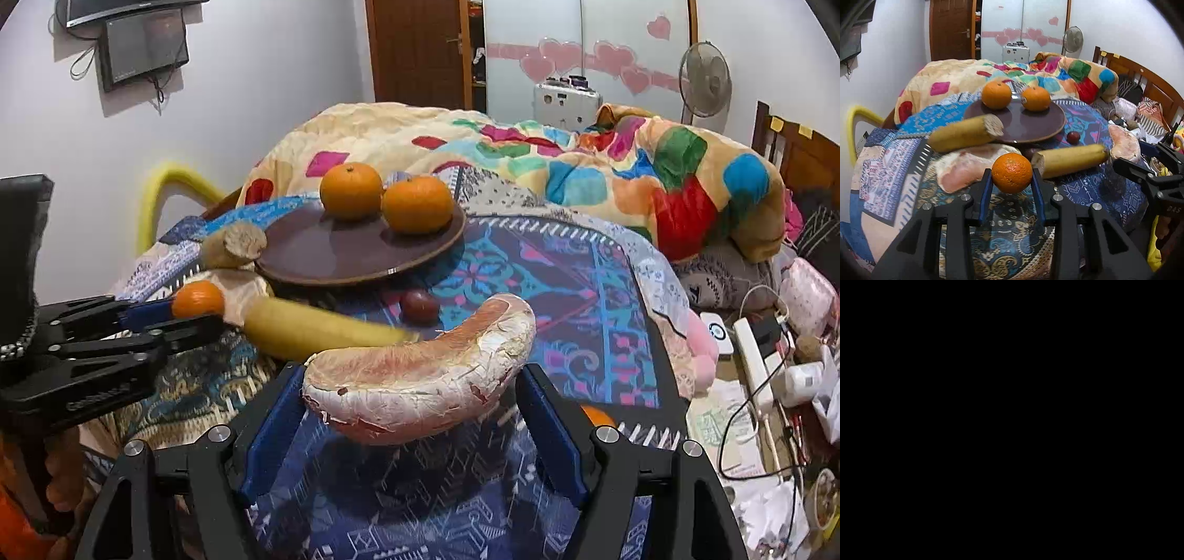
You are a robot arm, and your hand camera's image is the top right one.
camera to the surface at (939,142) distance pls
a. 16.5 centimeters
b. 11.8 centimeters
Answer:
a
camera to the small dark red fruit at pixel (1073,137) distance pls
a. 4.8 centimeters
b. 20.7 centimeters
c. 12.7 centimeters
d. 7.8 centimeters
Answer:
b
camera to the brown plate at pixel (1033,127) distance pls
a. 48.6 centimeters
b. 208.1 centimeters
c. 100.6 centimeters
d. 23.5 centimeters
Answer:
d
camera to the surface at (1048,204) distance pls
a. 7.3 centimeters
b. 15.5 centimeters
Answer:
a
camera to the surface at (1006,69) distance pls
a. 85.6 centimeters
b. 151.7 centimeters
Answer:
a
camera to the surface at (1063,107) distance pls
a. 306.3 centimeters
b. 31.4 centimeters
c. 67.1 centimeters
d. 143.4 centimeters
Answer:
b
